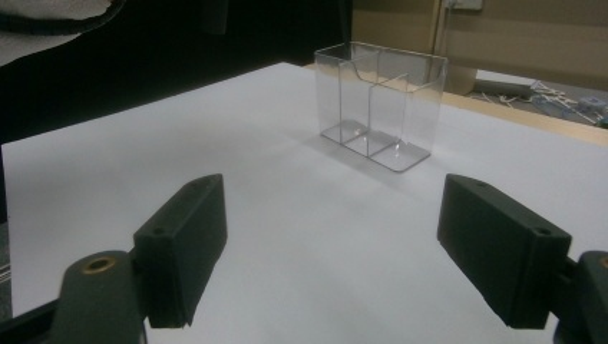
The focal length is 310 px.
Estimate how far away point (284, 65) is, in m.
0.65
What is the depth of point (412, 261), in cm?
22.6
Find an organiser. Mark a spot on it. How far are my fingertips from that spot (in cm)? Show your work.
Where the fingertips would meet: at (328, 190), depth: about 11.2 cm
Organiser: at (387, 109), depth: about 28.8 cm
Forward = object depth - fingertip depth = 28.8 - 11.2 = 17.6 cm
Right of the fingertips: about 6.9 cm
Down from the fingertips: about -6.4 cm
Straight-line distance = sqrt(forward^2 + right^2 + down^2) = sqrt(17.6^2 + 6.9^2 + (-6.4)^2) = 20.0 cm
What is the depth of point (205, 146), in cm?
38.9
